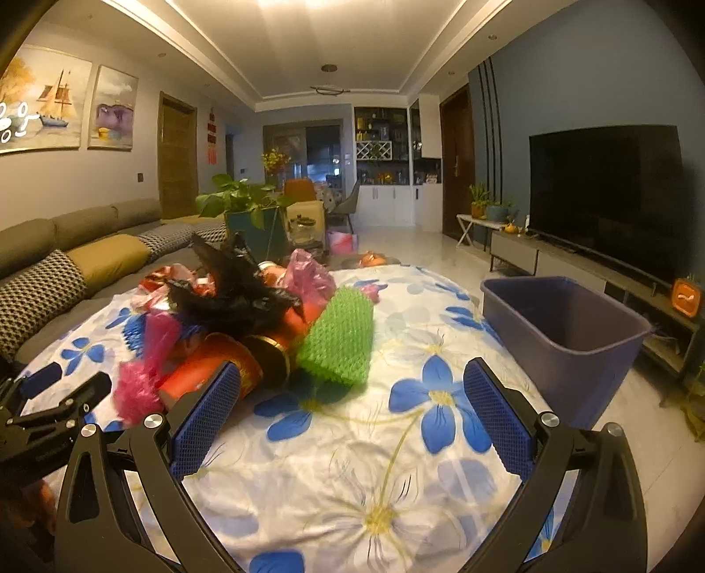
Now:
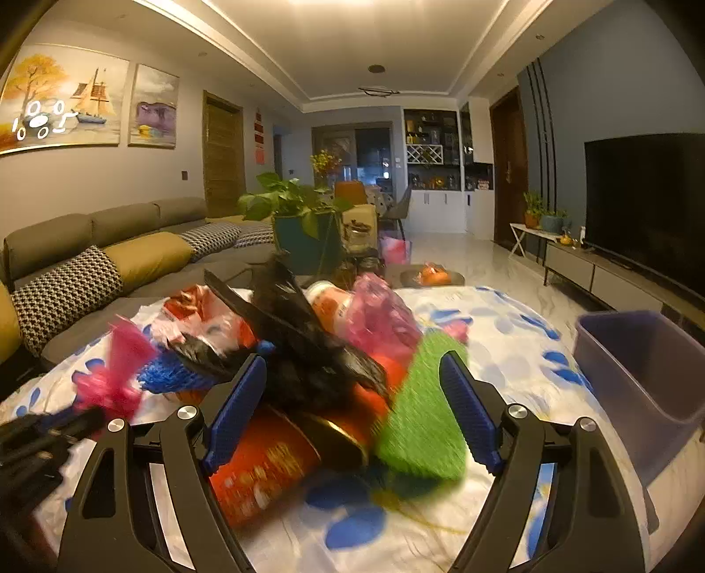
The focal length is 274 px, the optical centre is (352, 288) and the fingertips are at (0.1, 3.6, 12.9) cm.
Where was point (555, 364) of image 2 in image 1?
[456, 314]
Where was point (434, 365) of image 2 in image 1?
[342, 307]
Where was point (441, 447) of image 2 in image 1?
[345, 359]
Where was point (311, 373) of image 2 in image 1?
[255, 301]
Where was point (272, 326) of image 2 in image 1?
[229, 277]
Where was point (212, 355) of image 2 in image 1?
[184, 292]
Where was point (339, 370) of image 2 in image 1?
[272, 297]
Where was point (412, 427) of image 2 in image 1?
[321, 342]
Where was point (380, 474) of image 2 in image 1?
[308, 390]
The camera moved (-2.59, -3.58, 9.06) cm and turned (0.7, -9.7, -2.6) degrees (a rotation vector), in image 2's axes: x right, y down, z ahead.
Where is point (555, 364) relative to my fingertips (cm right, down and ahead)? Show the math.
Same point in image 1: (456, 314)
Lens distortion: too large to triangulate
Depth by eye ≈ 22.8 cm
Right of the camera ≈ 22.1 cm
Down from the camera ≈ 8.2 cm
Offset = (right, down, depth) - fingertips = (22.1, 8.2, 22.8) - (0.1, 3.6, 12.9) = (22.0, 4.6, 9.9) cm
Would the fingertips close on that exact spot? no
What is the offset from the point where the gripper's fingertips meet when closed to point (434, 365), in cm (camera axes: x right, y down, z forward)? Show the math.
Same point in image 1: (342, 307)
Lens distortion: too large to triangulate
Depth by eye ≈ 20.1 cm
Right of the camera ≈ 6.4 cm
Down from the camera ≈ 6.0 cm
Offset = (right, down, depth) - fingertips = (6.4, 6.0, 20.1) - (0.1, 3.6, 12.9) = (6.3, 2.4, 7.2) cm
Would the fingertips close on that exact spot? no
